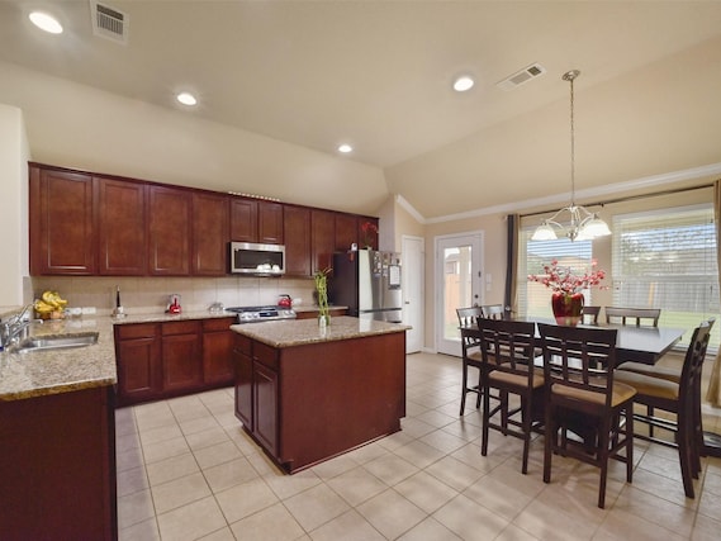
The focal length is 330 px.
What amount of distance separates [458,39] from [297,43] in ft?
3.64

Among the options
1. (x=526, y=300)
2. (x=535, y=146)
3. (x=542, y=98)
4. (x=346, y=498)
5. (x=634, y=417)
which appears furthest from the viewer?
(x=526, y=300)

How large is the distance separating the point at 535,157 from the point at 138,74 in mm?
3975

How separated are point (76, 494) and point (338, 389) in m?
1.51

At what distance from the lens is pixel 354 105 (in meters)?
3.08

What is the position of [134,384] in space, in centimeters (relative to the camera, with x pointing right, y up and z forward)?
(-229, -115, 321)

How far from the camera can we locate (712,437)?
265cm

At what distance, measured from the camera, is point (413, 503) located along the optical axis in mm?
1930

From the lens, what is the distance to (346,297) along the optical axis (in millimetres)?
4897

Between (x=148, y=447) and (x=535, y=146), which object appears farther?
(x=535, y=146)

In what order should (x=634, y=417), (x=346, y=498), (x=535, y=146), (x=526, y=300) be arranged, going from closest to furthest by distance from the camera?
1. (x=346, y=498)
2. (x=634, y=417)
3. (x=535, y=146)
4. (x=526, y=300)

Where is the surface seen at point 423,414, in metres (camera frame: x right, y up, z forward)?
(0.59, -1.38, 3.17)

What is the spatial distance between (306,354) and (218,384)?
2.13 meters

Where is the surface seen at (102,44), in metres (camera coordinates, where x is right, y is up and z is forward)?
(-1.80, 1.57, 2.20)

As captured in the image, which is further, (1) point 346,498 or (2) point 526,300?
(2) point 526,300

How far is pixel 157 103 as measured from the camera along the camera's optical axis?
294 cm

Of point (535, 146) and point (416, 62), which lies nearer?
point (416, 62)

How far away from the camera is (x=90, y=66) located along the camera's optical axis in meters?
2.41

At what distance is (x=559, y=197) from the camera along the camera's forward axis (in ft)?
14.1

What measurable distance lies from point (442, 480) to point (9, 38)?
4.15m

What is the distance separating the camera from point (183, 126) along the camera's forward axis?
326 centimetres

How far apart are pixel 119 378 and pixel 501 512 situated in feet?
11.4

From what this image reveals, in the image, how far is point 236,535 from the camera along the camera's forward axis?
165 cm
